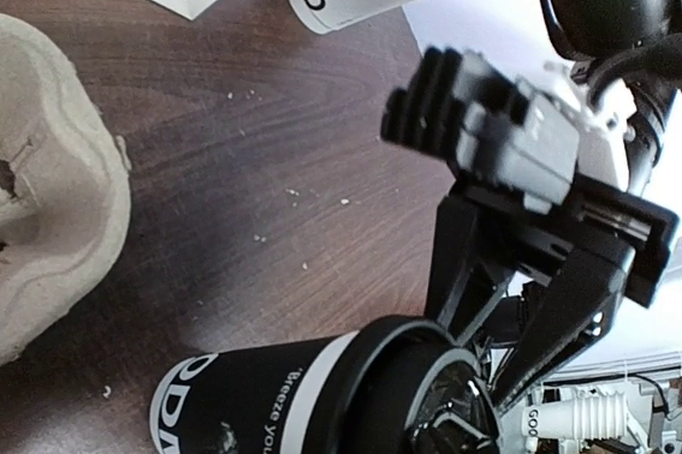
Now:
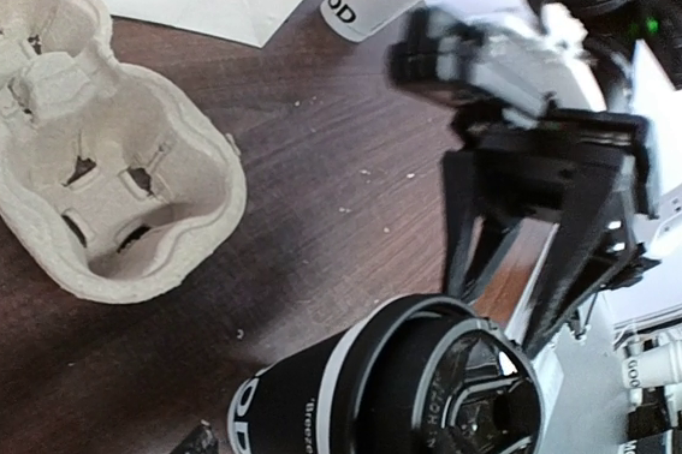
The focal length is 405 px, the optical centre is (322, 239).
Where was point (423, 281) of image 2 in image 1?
[337, 329]
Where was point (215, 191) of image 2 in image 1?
[90, 214]
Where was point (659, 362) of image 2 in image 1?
[561, 416]
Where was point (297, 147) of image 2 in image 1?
[217, 151]
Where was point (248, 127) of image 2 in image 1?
[161, 118]
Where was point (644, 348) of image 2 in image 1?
[545, 398]
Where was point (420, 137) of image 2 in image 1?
[364, 156]
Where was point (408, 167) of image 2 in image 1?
[343, 191]
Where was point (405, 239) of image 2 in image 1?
[325, 278]
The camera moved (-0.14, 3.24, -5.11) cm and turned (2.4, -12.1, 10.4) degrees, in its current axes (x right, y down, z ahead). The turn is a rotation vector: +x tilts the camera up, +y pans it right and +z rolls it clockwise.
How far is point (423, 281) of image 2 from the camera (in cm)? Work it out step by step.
In image 1: (337, 329)
Lens distortion: small
Corrected for the turn = (337, 329) rotated by (-2.4, 12.1, -10.4) degrees = (443, 338)
Shift in y = 338 - 281 = 57 px
Pixels from centre = 338 - 239 = 99 px
Depth = (focal length * move down - pixels from centre * move ahead) / shift = (405 * 3.24 - 99 * (-5.11)) / 57 = (1312.2 - (-505.89)) / 57 = 1818.09 / 57 = 31.9 cm
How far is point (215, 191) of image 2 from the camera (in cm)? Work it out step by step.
In image 1: (90, 214)
Lens distortion: too large to triangulate
Depth ≈ 18.8 cm
